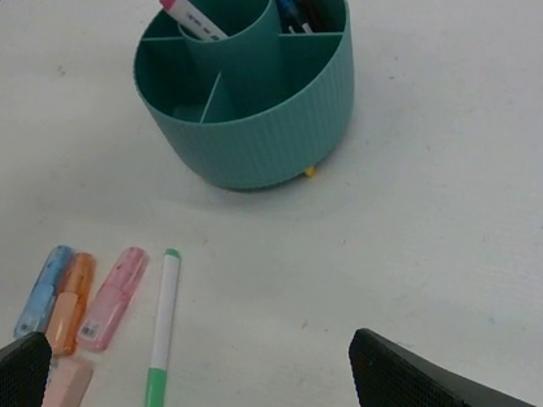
Operator: Of the white pen at [175, 4] or the orange marker at [71, 300], which one would someone be wrong to call the one on the right in this photo?
Robot: The orange marker.
Operator: Which side of the image centre has room free of the white pen at [175, 4], right or left?
Robot: Right.
Operator: The pink marker at [106, 310] should sit in the middle of the final image. Adding canvas is not allowed, only trimming: which side, right or left?
Robot: Right.
